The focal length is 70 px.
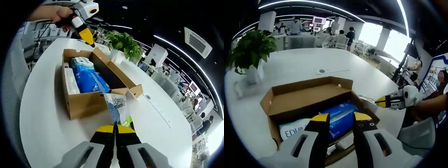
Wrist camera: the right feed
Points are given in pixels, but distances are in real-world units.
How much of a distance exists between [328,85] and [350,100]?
0.131 m

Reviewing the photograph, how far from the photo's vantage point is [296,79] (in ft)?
1.192

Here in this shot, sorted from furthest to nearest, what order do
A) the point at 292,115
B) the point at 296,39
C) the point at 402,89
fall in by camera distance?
1. the point at 296,39
2. the point at 402,89
3. the point at 292,115

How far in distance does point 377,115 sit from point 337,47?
3.105 metres

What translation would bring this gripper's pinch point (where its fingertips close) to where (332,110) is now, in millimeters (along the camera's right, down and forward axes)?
(-20, 42, 101)

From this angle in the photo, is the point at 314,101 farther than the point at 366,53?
No

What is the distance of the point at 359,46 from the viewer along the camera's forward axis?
12.678ft

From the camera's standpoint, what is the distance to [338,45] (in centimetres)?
288.6

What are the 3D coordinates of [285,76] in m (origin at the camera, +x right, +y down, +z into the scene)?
(-0.313, -0.025, 0.352)

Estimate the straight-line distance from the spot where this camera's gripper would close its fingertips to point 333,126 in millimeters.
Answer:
93

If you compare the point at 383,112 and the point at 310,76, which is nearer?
the point at 383,112

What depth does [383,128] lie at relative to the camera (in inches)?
9.81

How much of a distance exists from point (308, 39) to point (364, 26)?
18.209 feet

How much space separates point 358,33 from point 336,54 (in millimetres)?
5546

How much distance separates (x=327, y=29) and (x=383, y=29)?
13.234ft

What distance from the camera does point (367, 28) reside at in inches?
167.62

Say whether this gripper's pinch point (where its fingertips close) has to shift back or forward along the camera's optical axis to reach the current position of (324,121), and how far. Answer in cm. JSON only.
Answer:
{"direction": "back", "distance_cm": 4.1}

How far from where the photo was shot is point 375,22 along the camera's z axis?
11.883 ft

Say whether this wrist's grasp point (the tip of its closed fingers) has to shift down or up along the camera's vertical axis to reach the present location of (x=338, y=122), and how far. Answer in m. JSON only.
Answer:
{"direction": "down", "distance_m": 0.070}

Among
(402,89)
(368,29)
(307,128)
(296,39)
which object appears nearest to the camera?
(307,128)

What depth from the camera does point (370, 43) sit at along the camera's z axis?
4.454 metres

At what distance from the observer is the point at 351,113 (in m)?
0.221

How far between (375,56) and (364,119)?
4.928 metres

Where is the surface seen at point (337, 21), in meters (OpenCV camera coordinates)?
(-0.117, -4.948, 4.656)

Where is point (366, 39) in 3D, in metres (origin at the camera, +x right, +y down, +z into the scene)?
(1.993, -3.029, 4.564)

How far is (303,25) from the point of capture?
426.0 centimetres

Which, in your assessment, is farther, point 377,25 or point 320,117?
point 377,25
